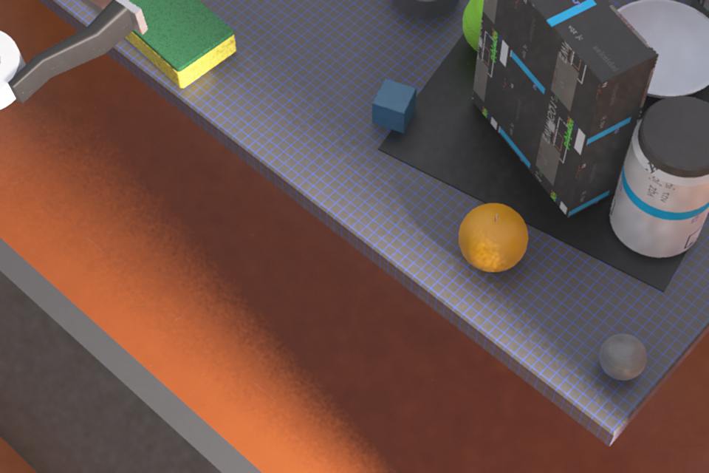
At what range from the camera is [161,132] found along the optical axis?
220.0 centimetres

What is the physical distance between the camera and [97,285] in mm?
2044

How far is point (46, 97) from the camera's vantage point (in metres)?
2.24

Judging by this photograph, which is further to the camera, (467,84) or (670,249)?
(467,84)

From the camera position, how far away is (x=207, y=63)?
4.288ft

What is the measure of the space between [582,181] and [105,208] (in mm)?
1130

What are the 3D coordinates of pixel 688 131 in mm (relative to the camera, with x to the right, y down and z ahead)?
(285, -90, 1095)

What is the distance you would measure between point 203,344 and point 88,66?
600 mm

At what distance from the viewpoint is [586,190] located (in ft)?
3.92

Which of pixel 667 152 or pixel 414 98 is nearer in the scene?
pixel 667 152

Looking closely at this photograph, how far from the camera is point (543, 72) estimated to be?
1.13 metres

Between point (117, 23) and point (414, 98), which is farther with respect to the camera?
point (414, 98)

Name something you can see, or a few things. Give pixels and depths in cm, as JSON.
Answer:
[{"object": "cube", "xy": [394, 106], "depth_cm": 125.1}, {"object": "box", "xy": [563, 91], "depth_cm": 111.1}]

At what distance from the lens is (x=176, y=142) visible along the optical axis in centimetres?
218.9

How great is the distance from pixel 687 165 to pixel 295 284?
104.5 centimetres

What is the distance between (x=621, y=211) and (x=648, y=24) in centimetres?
25.9

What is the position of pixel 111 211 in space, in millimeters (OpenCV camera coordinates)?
(-400, -42, 2117)

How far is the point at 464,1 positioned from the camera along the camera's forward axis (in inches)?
53.81
